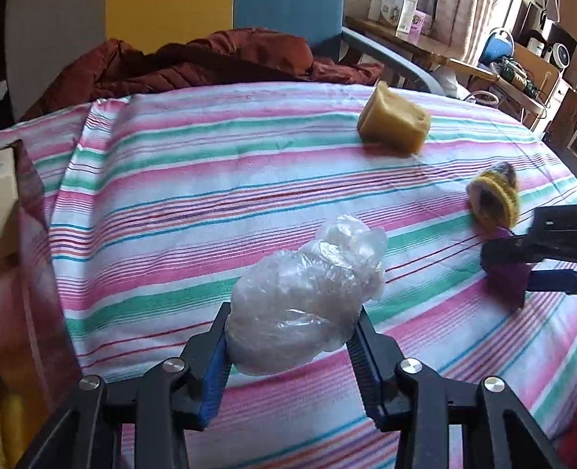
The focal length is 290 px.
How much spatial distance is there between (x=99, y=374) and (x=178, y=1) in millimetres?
882

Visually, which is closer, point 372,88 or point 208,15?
point 372,88

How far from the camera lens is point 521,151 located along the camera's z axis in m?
0.403

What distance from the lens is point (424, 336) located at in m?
0.161

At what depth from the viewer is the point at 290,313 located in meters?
0.098

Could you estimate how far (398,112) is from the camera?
27.8 cm

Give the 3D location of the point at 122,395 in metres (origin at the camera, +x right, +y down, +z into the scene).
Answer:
(-0.047, 0.045, 0.063)

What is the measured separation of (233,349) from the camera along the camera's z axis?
9.4 centimetres

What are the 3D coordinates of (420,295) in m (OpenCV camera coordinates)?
(0.089, 0.042, 0.182)

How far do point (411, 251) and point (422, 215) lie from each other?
49 mm

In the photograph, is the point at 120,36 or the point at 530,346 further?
the point at 120,36

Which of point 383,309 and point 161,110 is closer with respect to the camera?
point 383,309

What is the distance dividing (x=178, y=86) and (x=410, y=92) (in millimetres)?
398

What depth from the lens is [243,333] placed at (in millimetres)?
94

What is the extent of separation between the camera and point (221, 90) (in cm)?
33.7

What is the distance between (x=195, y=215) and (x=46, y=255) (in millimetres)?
117

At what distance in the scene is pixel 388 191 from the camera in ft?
0.826

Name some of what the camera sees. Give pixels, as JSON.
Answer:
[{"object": "crumpled clear plastic bag", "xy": [305, 304]}]
